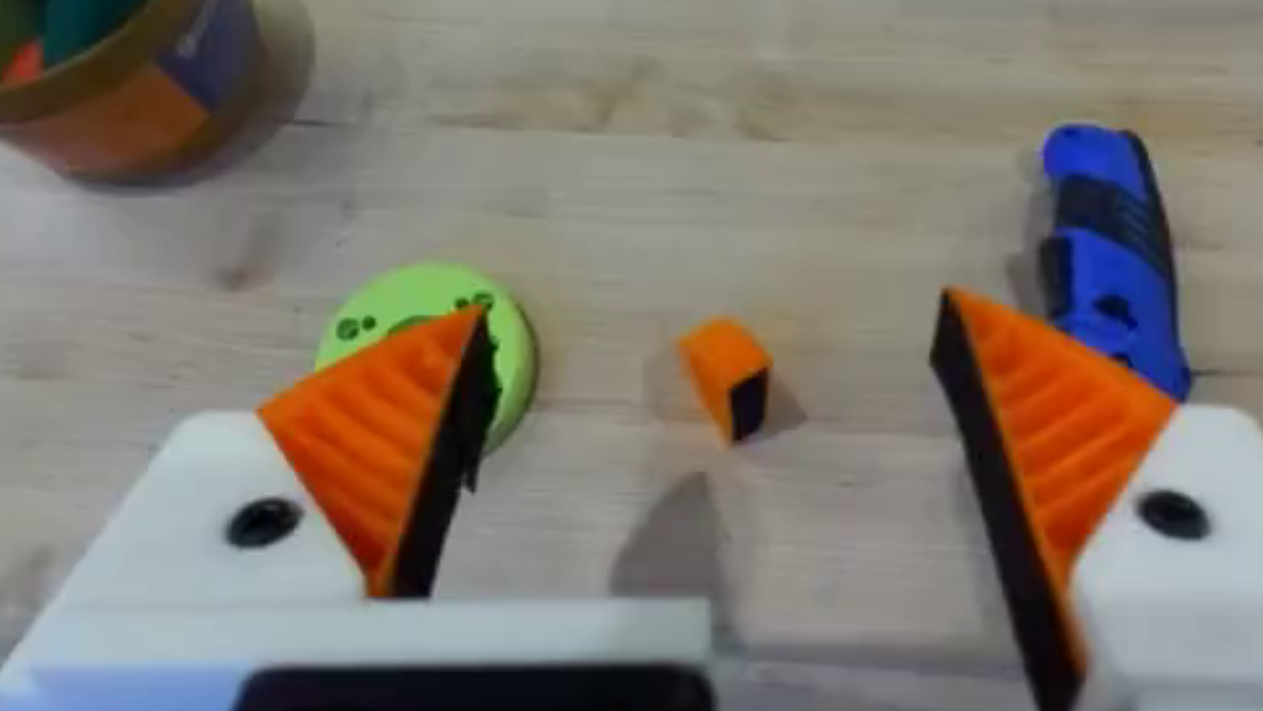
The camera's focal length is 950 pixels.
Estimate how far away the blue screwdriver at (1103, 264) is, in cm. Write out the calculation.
Real size ~ 5.1 cm
Opposite edges: (1041, 273), (1172, 255)
Size in pixels = sqrt((1172 - 1041)**2 + (273 - 255)**2) = 132 px
Distance = focal length * real size / size in pixels = 950 * 5.1 / 132 = 36.7 cm
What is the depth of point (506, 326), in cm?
40.2
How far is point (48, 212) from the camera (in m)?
0.455
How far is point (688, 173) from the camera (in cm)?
44.8
